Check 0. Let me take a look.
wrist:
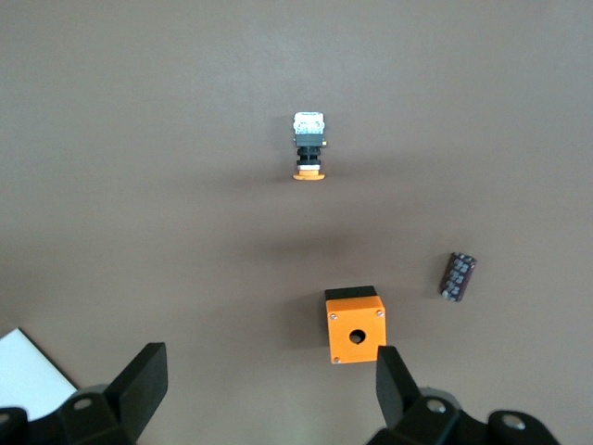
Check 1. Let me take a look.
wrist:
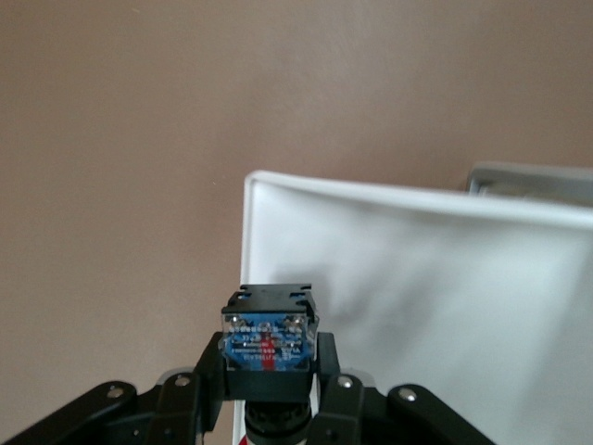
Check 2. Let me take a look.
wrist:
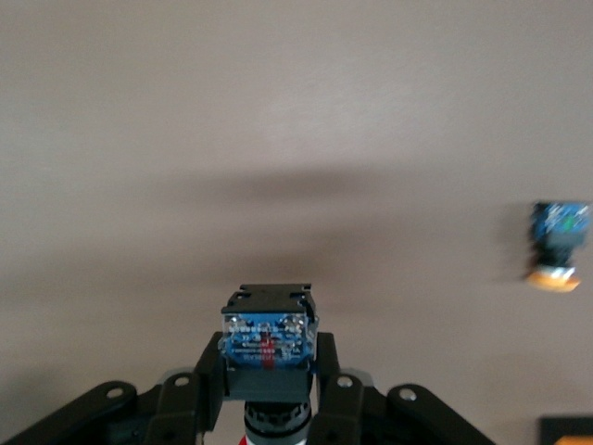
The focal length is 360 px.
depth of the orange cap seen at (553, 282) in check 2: 0.330m
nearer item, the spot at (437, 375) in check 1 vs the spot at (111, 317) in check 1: the spot at (437, 375) in check 1
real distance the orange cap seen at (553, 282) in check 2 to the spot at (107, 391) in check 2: 0.370m
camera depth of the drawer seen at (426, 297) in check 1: 0.241m
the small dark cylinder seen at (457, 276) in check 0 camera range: 0.481m
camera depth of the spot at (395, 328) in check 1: 0.251m
